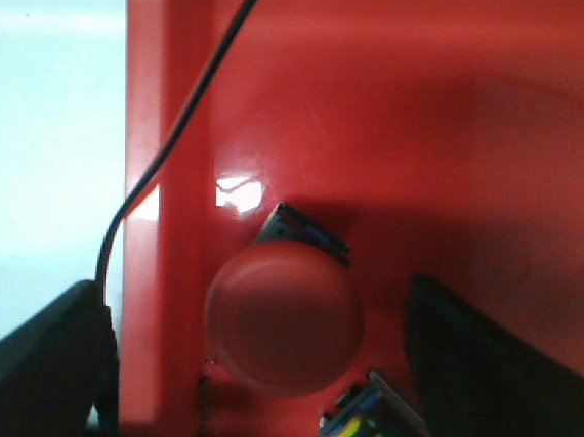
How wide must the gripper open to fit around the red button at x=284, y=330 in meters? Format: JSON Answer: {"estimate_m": 0.037}
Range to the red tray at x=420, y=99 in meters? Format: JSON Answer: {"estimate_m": 0.188}
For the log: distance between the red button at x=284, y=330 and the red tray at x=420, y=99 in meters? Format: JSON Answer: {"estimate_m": 0.110}
